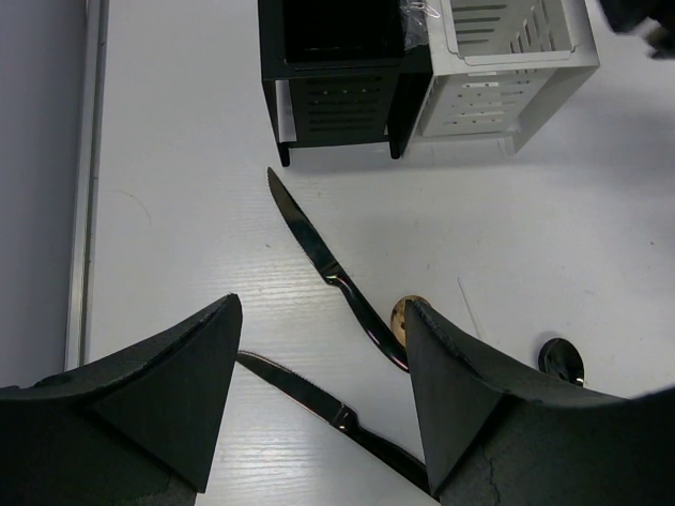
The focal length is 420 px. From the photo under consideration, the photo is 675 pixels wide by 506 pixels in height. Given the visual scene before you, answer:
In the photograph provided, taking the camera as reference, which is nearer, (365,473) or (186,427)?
(186,427)

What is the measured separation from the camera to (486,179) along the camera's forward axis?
0.384 m

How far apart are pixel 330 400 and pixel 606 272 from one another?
0.267 meters

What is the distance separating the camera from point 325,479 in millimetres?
330

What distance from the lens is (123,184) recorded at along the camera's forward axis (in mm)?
377

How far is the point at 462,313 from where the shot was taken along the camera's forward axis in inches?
14.13

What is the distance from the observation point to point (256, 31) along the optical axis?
1.346 ft

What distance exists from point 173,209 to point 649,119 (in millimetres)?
457

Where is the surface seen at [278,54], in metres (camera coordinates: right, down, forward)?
(-0.036, -0.123, 0.258)

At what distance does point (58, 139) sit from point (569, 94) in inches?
16.98

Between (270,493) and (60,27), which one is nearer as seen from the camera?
(270,493)

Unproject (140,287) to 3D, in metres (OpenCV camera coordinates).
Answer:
(-0.169, 0.029, 0.358)

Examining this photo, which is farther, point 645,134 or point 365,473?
point 645,134

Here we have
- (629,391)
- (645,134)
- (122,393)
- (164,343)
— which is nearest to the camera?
(122,393)

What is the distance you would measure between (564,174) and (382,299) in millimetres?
207

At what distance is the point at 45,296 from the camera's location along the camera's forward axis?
35.2 centimetres

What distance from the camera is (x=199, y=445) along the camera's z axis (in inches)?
4.25

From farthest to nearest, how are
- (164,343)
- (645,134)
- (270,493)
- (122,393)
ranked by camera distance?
(645,134) > (270,493) > (164,343) > (122,393)

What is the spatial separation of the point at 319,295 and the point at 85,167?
0.819 ft

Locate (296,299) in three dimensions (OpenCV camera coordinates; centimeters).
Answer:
(-3.5, 3.9, 35.8)

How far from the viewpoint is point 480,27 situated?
0.341m

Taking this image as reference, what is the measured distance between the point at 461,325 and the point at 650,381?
0.167 m

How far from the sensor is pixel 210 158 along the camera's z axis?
383mm
